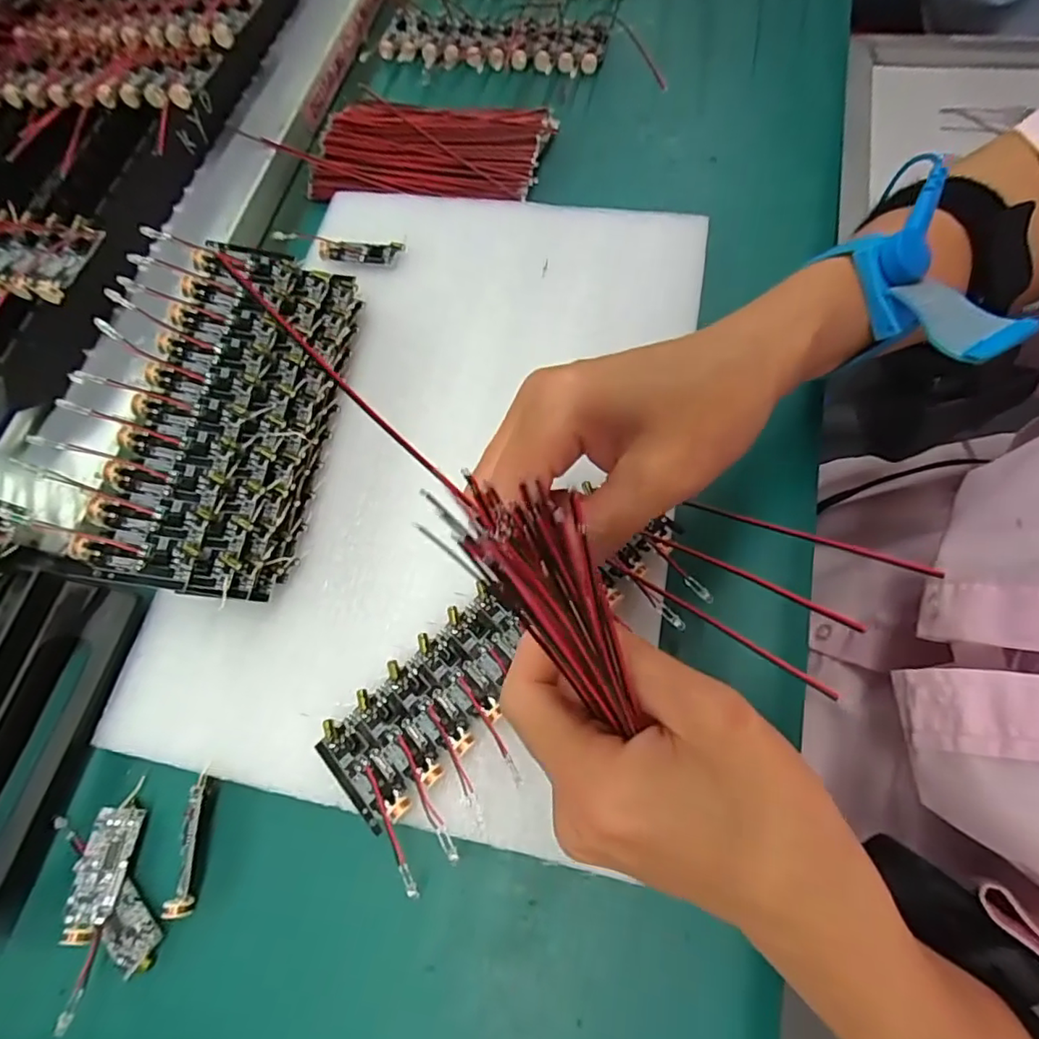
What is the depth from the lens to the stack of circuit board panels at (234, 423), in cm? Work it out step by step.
Edge pixels: (284, 254), (171, 590)
True size across the line of sight ≈ 15.9 cm
Size in pixels = √((284 − 171)² + (590 − 254)²) = 354 px
Focal length ≈ 580 px
Distance = focal length × true size / size in pixels = 580 × 15.9 / 354 = 26.1 cm
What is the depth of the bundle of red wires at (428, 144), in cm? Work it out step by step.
Edge pixels: (262, 140), (551, 139)
True size across the line of sight ≈ 17.4 cm
Size in pixels = √((551 − 262)² + (140 − 139)²) = 289 px
Distance = focal length × true size / size in pixels = 580 × 17.4 / 289 = 34.9 cm
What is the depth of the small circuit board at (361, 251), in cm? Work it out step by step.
Edge pixels: (318, 248), (403, 251)
True size across the line of sight ≈ 4.7 cm
Size in pixels = √((403 − 318)² + (251 − 248)²) = 85 px
Distance = focal length × true size / size in pixels = 580 × 4.7 / 85 = 32.1 cm
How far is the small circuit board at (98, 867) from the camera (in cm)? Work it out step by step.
Edge pixels: (122, 806), (75, 946)
True size across the line of sight ≈ 5.5 cm
Size in pixels = √((122 − 75)² + (946 − 806)²) = 148 px
Distance = focal length × true size / size in pixels = 580 × 5.5 / 148 = 21.6 cm
